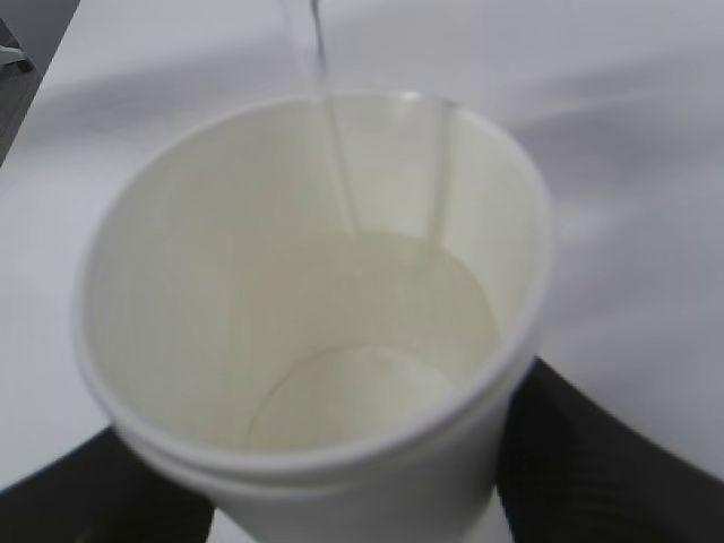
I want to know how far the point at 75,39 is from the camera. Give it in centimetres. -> 51.6 cm
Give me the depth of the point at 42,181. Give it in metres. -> 0.360 m
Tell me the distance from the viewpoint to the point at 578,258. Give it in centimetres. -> 24.2 cm
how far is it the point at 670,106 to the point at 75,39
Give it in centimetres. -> 49.6 cm
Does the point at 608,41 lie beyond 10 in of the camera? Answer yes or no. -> yes
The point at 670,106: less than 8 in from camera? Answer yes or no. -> no
